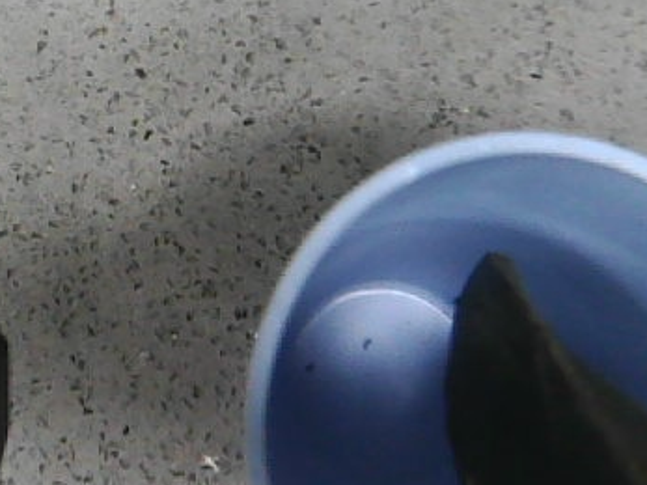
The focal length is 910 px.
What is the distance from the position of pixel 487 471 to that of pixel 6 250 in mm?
147

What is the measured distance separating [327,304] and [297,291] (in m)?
0.107

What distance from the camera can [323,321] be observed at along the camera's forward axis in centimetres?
22.7

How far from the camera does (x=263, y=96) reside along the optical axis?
232mm

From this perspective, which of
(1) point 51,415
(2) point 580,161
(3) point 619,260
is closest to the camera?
(2) point 580,161

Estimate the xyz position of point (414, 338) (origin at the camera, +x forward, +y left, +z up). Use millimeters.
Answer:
(229, -22, -23)

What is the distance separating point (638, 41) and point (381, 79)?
0.069m

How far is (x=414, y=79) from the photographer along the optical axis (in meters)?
0.237

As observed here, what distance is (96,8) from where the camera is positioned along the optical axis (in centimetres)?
22.9

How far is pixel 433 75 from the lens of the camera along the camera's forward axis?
238 mm

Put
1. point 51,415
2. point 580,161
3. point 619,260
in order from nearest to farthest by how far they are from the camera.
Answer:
point 580,161 < point 619,260 < point 51,415

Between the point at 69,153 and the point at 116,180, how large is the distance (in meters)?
0.013

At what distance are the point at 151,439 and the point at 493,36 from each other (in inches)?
5.26

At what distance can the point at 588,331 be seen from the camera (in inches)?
6.72

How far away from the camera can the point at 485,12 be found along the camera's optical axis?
242mm

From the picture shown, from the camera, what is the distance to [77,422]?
0.217 metres

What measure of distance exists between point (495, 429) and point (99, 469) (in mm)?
133

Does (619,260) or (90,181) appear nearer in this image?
(619,260)

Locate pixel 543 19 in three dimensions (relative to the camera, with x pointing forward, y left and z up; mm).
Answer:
(243, -58, 59)

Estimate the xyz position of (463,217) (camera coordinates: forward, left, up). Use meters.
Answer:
(0.170, -0.025, 0.005)

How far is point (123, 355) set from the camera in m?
0.220

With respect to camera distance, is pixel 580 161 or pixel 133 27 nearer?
pixel 580 161

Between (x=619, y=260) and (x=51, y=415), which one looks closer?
(x=619, y=260)
